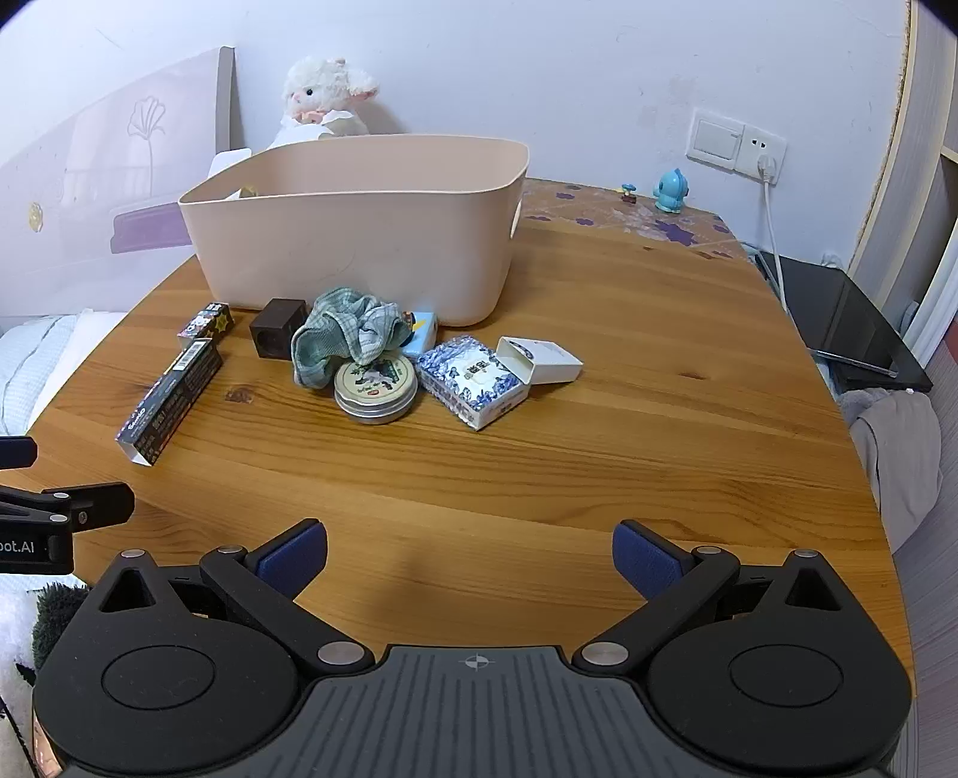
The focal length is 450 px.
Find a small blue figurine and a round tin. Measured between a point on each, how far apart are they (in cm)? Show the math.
Small blue figurine: at (672, 190), depth ≈ 57.1 cm
Round tin: at (375, 383), depth ≈ 28.1 cm
Gap across the image ≈ 49.1 cm
Depth gap = 57.1 − 28.1 = 29.0 cm
Total distance = √(gap across the image² + depth gap²) = √(49.1² + 29.0²) = 57.0 cm
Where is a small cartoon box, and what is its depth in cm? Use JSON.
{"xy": [206, 319], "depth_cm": 32.9}
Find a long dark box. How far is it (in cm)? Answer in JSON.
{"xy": [170, 397], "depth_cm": 26.7}
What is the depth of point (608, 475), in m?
0.261
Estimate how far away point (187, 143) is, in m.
0.588
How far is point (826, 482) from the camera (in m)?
0.255
